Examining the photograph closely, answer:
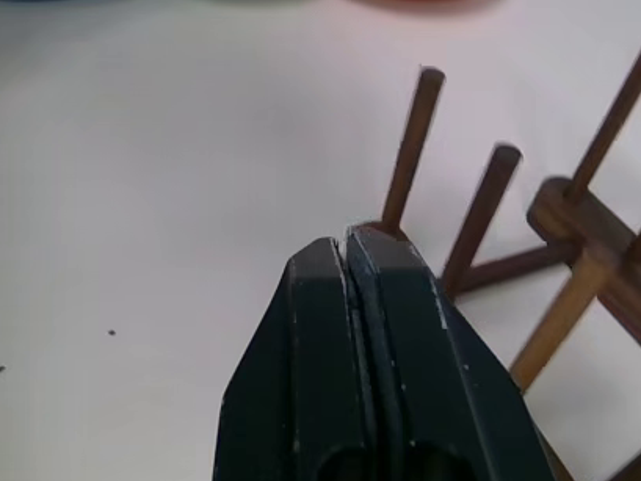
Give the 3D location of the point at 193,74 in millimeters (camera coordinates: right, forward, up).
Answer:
(-69, 329, 90)

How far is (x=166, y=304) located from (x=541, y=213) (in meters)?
0.166

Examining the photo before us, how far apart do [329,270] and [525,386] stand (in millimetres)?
122

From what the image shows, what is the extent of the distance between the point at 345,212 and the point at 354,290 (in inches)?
7.59

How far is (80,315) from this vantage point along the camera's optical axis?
221mm

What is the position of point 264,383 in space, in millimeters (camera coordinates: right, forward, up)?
(-6, 67, -15)

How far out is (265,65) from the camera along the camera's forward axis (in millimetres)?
345

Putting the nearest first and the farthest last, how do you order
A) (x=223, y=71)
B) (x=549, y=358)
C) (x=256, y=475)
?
1. (x=256, y=475)
2. (x=549, y=358)
3. (x=223, y=71)

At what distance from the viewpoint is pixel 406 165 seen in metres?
0.209

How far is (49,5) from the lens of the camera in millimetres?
357

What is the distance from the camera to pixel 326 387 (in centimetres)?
6.4

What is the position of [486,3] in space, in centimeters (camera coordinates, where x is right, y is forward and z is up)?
(11.7, 43.4, 16.7)

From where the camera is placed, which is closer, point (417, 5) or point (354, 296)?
point (354, 296)

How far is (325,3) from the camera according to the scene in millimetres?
401

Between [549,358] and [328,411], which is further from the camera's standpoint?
[549,358]

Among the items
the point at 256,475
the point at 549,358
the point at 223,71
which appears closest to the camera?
the point at 256,475

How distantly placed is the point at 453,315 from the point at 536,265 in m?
0.197

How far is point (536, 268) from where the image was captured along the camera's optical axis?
0.259m

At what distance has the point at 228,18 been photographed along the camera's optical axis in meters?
0.372

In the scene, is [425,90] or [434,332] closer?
[434,332]

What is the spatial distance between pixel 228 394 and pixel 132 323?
166 millimetres

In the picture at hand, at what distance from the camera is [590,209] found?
0.273m
